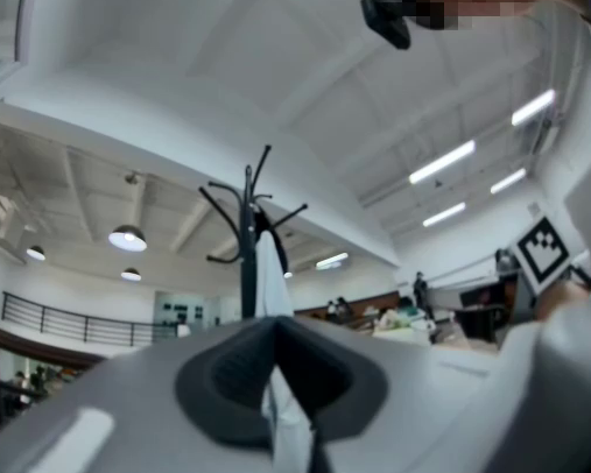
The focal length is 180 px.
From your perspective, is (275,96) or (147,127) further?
(275,96)

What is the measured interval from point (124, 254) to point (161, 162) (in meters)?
5.98

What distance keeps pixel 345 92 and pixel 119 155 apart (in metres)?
2.99

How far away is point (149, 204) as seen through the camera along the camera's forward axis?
11.278 feet

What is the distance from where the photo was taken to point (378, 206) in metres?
4.91

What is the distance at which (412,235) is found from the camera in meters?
5.92

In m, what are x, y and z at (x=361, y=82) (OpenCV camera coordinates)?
(1.076, -2.310, 2.068)

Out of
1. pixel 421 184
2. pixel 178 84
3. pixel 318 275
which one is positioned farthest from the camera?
pixel 318 275

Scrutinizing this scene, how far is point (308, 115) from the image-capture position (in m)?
2.53

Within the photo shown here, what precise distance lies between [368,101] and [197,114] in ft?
8.63

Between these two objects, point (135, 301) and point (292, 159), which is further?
point (135, 301)

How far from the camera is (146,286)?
4788 millimetres

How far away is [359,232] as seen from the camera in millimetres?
3535

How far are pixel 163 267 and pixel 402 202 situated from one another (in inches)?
327.28

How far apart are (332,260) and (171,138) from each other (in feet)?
21.41

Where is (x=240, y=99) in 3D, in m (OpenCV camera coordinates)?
(-0.735, -1.954, 2.010)

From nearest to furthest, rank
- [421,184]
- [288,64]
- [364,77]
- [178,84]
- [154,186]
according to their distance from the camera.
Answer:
1. [178,84]
2. [288,64]
3. [364,77]
4. [154,186]
5. [421,184]

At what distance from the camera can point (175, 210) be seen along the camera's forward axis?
386.8cm

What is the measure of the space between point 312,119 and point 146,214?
4677 mm

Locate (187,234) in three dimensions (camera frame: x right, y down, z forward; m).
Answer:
(-3.194, -0.028, 4.611)

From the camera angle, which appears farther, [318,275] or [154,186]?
[318,275]

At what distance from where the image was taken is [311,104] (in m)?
2.36

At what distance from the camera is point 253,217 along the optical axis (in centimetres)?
59.2
